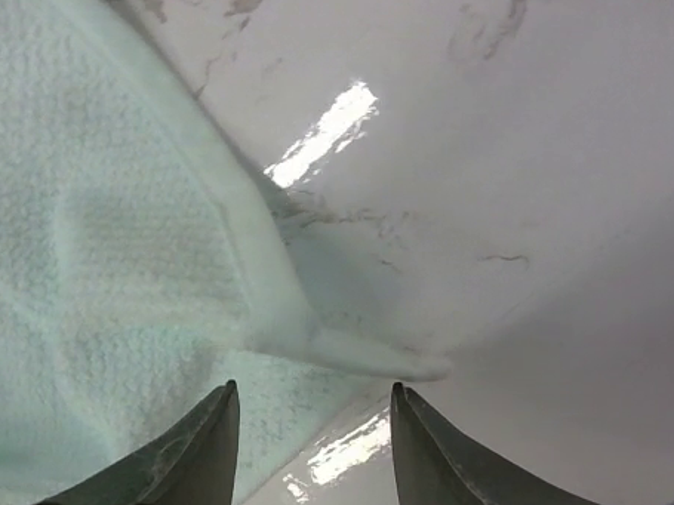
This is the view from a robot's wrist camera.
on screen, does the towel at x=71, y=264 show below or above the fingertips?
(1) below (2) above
2
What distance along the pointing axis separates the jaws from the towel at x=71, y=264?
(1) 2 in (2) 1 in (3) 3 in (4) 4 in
1
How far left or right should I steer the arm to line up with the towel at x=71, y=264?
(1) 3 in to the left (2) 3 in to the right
1
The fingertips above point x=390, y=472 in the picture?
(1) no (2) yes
2
